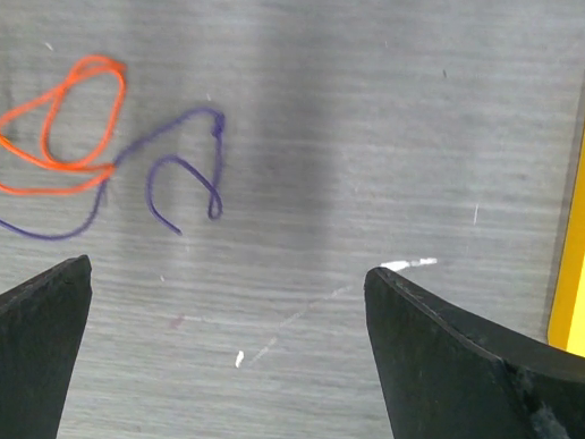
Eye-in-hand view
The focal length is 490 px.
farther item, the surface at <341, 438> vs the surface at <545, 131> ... The surface at <341, 438>
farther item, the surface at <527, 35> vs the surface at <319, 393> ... The surface at <319, 393>
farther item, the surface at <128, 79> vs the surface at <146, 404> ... The surface at <146, 404>
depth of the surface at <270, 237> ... 22.0 cm
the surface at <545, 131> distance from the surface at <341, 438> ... 17.0 cm
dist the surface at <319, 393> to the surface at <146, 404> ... 8.6 cm
